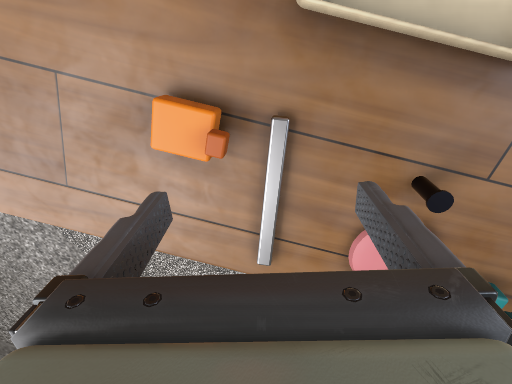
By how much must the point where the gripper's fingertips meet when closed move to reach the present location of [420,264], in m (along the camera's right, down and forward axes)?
(0.053, 0.019, -0.070)

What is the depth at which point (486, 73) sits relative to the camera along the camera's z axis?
23.4 centimetres

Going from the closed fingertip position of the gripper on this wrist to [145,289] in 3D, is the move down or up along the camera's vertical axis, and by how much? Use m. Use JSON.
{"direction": "down", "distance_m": 0.021}

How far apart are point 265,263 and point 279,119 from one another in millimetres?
173

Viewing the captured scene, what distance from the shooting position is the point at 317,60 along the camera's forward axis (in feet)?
0.799

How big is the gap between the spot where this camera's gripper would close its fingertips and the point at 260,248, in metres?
0.172

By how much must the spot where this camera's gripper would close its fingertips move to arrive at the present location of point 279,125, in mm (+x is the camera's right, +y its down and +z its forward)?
(19, -69, 96)

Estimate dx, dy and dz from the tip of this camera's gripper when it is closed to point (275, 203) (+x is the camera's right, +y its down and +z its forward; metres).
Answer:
(0.018, 0.007, 0.133)

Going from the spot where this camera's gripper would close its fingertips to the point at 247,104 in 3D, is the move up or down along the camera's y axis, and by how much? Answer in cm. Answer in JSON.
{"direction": "up", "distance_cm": 9.1}

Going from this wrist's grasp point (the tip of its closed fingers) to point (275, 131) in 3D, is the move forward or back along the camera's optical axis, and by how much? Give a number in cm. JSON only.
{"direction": "forward", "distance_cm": 9.9}

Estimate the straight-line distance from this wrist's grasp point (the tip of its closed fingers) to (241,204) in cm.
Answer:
15.3

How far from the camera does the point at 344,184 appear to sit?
0.292 metres

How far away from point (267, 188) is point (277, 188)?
0.035 ft

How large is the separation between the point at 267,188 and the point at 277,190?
0.011m

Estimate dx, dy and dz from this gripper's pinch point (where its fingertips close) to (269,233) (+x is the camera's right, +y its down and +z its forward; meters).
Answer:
(0.012, 0.042, 0.150)

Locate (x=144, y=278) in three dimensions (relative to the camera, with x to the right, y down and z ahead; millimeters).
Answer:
(-32, 25, 78)

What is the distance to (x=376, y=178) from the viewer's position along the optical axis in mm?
285

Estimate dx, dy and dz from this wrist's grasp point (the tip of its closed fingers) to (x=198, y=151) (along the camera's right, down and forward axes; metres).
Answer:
(-0.058, -0.044, 0.099)

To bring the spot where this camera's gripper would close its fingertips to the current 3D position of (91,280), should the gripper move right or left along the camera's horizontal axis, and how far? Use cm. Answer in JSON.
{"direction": "left", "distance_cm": 5.0}

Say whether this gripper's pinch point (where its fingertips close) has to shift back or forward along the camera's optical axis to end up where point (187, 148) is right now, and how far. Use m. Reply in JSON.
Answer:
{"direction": "forward", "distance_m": 0.099}
